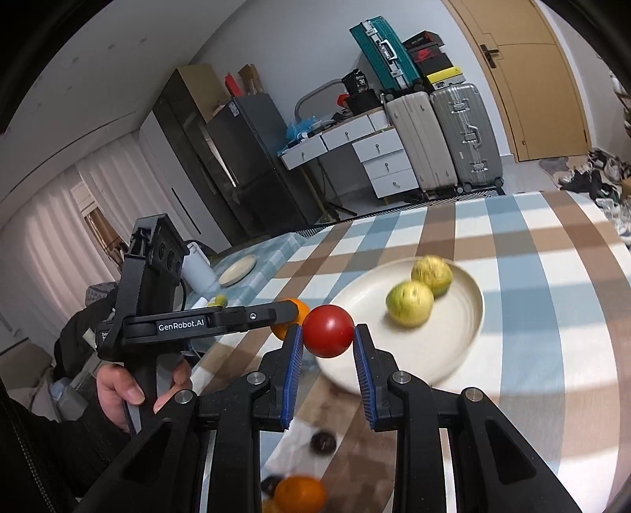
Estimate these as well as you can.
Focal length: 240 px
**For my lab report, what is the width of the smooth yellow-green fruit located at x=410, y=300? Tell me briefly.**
Somewhere near 1.9 inches.

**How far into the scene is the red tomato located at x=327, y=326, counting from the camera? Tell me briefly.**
4.8 inches, roughly.

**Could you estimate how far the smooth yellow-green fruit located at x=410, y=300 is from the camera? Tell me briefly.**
Its depth is about 9.3 inches.

